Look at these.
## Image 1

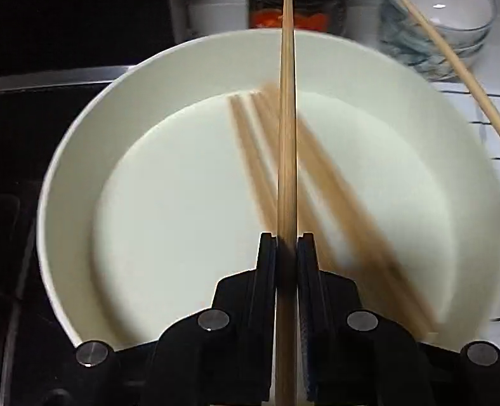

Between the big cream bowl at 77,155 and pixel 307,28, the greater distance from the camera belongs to pixel 307,28.
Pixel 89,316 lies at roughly 20.8 cm from the camera.
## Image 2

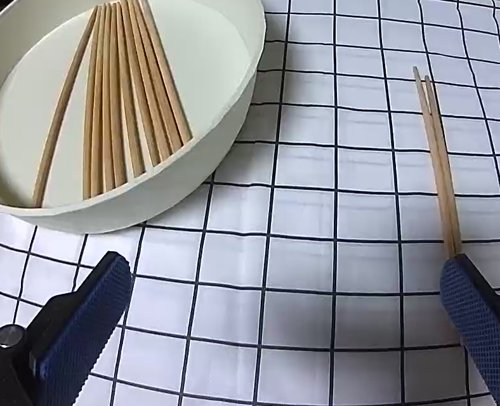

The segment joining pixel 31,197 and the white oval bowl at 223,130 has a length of 16.8 cm.
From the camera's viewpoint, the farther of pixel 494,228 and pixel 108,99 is pixel 108,99.
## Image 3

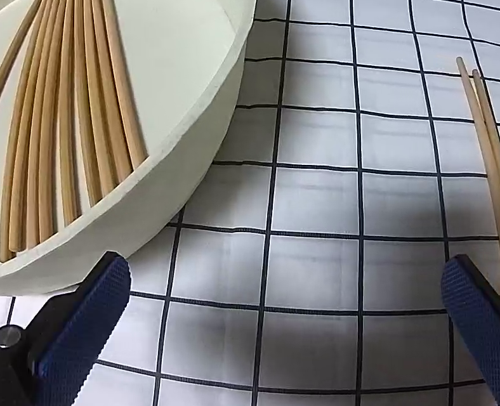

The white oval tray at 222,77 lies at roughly 13.6 cm from the camera.
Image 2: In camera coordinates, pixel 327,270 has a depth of 26.1 cm.
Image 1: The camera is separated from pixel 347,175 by 28.6 cm.
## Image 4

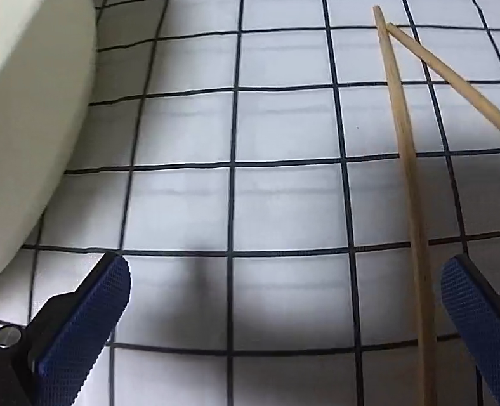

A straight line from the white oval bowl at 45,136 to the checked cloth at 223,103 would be 8.2 cm long.
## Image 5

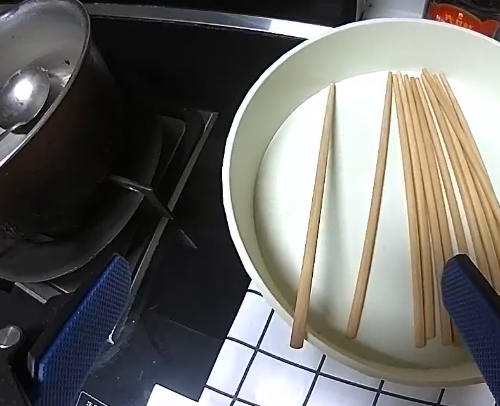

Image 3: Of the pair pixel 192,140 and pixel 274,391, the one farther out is pixel 274,391.
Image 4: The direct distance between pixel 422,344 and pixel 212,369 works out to 7.8 cm.
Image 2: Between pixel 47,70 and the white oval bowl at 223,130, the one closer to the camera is the white oval bowl at 223,130.
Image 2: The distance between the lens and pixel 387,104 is 31.4 cm.
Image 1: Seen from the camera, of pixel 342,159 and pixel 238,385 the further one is pixel 342,159.
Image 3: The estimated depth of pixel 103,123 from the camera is 19.9 cm.
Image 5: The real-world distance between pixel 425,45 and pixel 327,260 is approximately 20.8 cm.
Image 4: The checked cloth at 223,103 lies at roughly 17.7 cm from the camera.
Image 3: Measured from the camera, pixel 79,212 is 18.3 cm away.
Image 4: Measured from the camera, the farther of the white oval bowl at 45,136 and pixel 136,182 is pixel 136,182.
